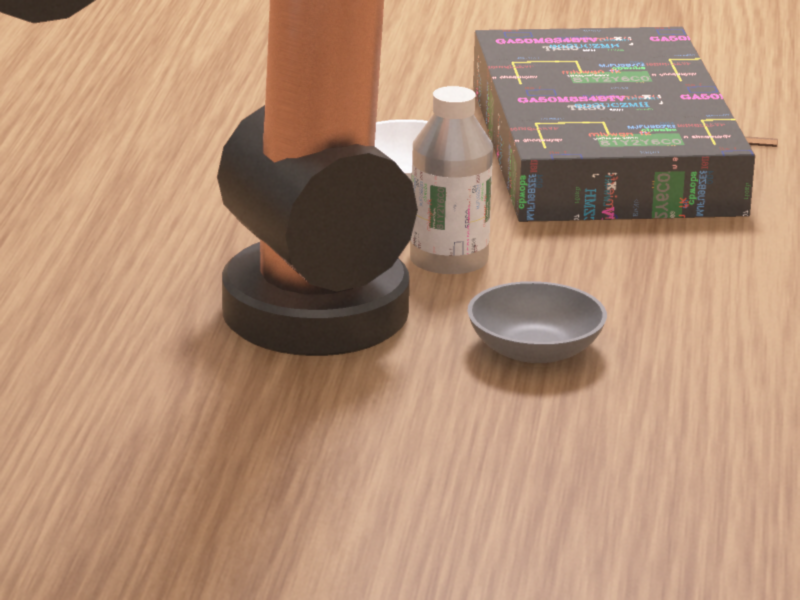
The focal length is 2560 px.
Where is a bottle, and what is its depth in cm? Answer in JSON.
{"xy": [452, 187], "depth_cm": 182.3}
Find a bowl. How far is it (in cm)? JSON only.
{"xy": [536, 320], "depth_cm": 177.6}
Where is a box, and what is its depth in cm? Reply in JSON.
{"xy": [610, 125], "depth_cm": 197.6}
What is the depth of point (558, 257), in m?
1.883
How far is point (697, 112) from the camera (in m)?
2.003
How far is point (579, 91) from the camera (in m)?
2.038
